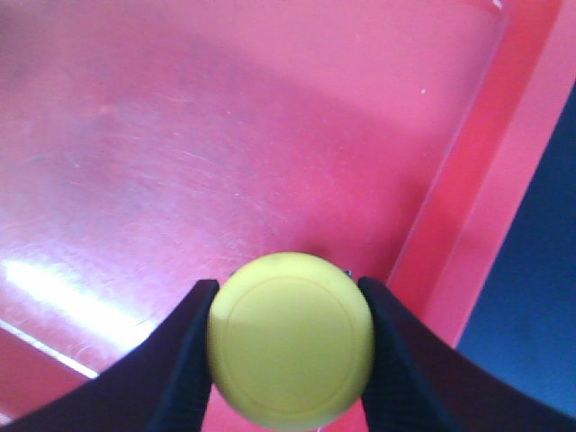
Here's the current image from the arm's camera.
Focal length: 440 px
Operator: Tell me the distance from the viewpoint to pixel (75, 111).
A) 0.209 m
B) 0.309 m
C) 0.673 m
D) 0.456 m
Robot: A) 0.209 m
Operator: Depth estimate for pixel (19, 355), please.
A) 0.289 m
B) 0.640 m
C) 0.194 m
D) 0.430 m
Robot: C) 0.194 m
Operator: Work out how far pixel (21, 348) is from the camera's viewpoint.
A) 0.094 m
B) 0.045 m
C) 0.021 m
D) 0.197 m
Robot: D) 0.197 m
